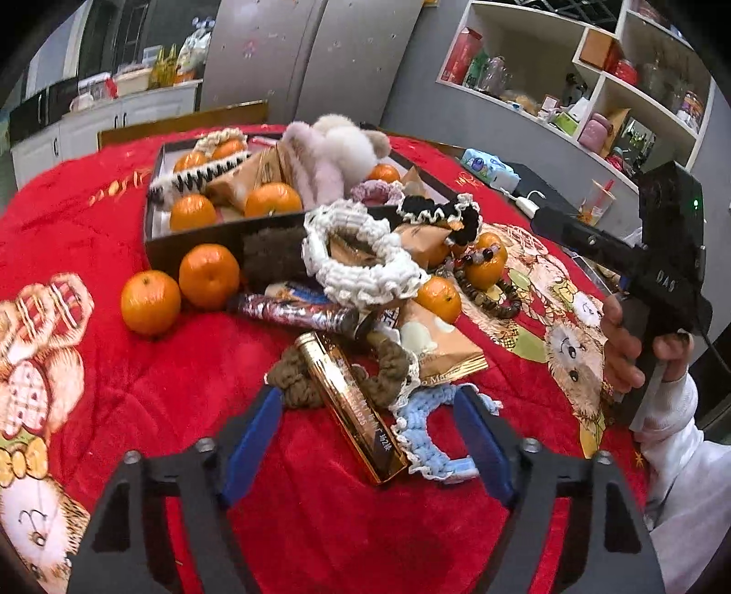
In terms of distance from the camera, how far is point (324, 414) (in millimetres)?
132

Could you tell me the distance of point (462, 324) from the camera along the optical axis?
20.6 centimetres

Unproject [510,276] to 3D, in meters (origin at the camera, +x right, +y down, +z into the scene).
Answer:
(0.160, -0.041, 0.281)

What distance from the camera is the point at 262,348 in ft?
0.480

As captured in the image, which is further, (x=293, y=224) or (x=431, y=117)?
(x=431, y=117)

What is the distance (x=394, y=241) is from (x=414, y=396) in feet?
0.277

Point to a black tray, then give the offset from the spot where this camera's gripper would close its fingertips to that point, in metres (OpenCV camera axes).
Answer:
[192, 242], offset (-0.105, -0.078, 0.012)

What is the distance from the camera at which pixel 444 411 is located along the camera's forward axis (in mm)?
149

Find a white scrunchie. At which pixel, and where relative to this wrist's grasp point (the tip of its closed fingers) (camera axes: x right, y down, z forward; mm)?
[366, 270], offset (0, -55, 1)

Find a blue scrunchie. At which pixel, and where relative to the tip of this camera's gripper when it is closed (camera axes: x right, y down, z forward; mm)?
[425, 439], offset (30, 28, -3)

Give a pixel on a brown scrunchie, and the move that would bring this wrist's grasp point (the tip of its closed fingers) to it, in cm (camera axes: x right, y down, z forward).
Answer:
(293, 379), offset (-3.5, -0.3, -0.3)

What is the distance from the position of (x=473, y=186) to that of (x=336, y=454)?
52.3 centimetres

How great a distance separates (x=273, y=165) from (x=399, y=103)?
1316 mm

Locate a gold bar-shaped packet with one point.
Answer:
[352, 402]

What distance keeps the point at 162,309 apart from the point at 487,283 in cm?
24.7

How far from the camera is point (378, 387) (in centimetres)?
13.2

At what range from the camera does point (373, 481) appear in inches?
4.39

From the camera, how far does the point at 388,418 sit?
137 millimetres

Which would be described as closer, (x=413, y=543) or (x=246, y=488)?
(x=246, y=488)

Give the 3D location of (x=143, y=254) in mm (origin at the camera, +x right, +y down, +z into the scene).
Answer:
(-170, -45, 160)

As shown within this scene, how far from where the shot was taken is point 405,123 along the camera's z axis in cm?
114.1

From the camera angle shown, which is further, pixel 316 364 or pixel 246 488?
pixel 316 364
